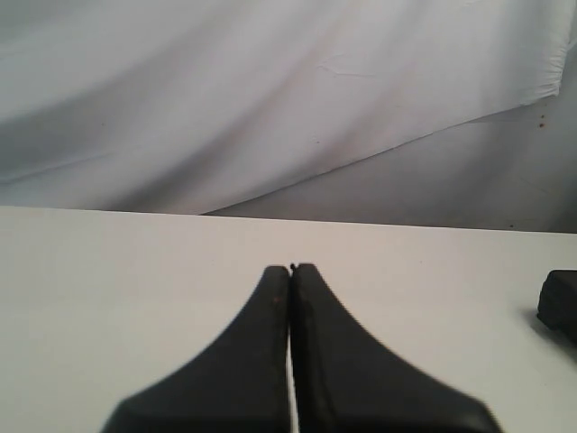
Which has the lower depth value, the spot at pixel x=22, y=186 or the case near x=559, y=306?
The closer one is the case near x=559, y=306.
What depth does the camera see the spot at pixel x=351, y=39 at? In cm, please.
Maybe 77.9 centimeters.
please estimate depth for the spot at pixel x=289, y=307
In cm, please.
The spot at pixel x=289, y=307 sits about 9.6 centimeters away.
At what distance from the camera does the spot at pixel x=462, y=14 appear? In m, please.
0.788 meters or so.
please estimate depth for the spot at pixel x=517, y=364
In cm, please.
I'd estimate 45.2 centimeters.
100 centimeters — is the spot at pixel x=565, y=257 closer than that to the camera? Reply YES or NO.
YES
